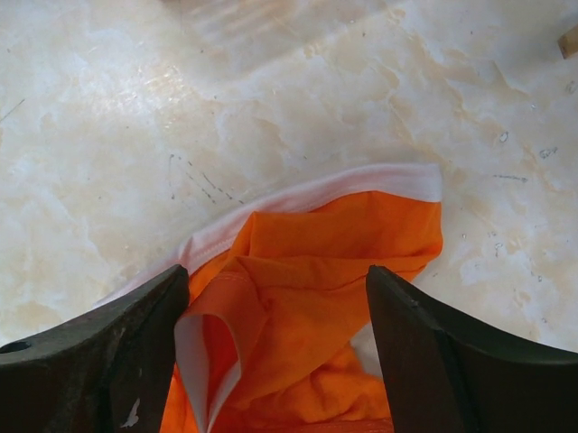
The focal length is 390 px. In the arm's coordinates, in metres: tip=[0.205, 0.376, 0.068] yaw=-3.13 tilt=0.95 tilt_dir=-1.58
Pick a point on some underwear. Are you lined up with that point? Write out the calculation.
Underwear: pixel (331, 262)
Where the gripper would land if lowered straight down: (278, 270)
Error right in the image ≈ 0.024 m
Error up in the image ≈ 0.003 m
Image right, in the arm's axes = (cos(yaw), sin(yaw)) = (cos(-3.13), sin(-3.13)) = (-1.000, -0.012)
Image up, in the arm's axes = (-sin(yaw), cos(yaw)) = (0.012, -1.000)
Move = error right × image right + error up × image up = 0.024 × (-1.000, -0.012) + 0.003 × (0.012, -1.000) = (-0.024, -0.003) m
Goal = tip + move = (0.205, 0.376) + (-0.024, -0.003) = (0.181, 0.373) m
Distance to move = √((-0.024)² + (-0.003)²) = 0.024 m
Lined up (within 0.02 m)? 0.024 ≥ 0.02, so no
